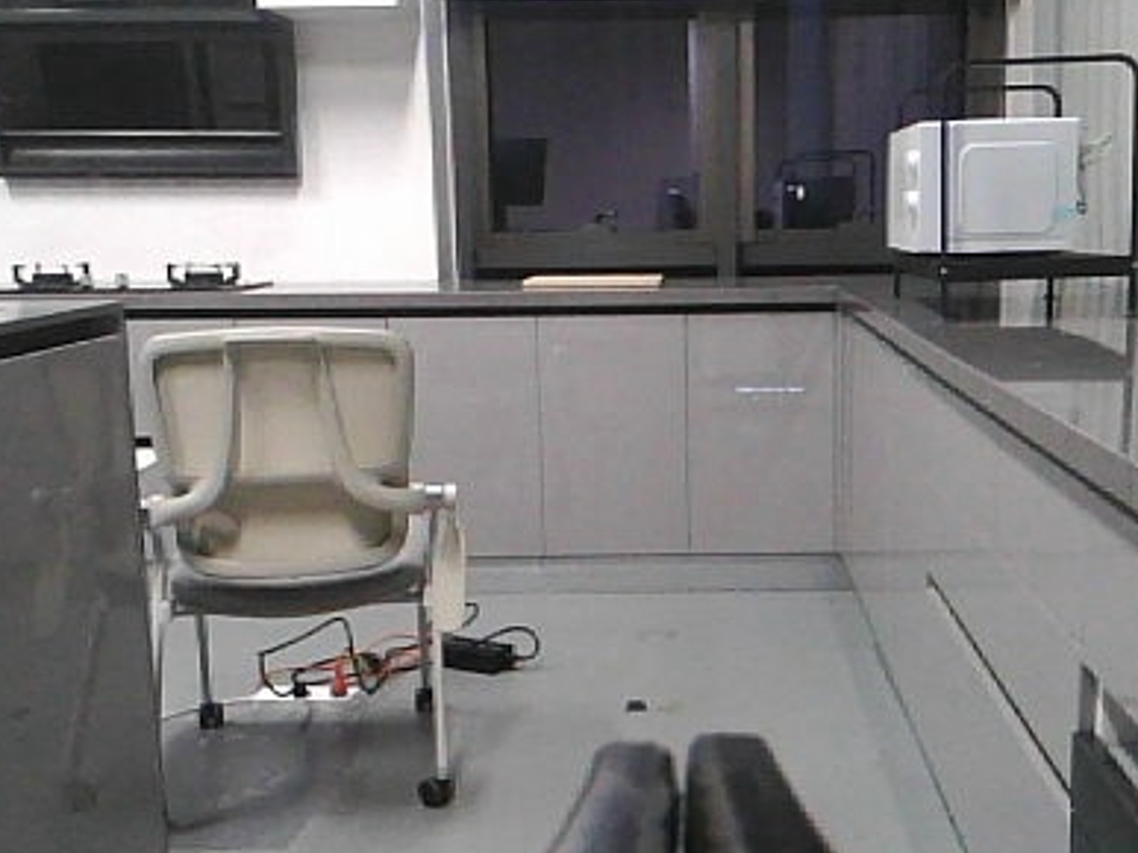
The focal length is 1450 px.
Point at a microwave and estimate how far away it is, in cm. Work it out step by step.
Pixel: (983, 183)
Edge pixels: (985, 119), (985, 251)
Apparent size = 251 - 119 = 132 px
Actual size ≈ 23.9 cm
Distance = focal length * actual size / apparent size = 1450 * 23.9 / 132 = 262.5 cm
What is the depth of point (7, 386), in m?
1.76
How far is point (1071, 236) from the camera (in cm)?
272.5
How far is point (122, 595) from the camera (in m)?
2.11
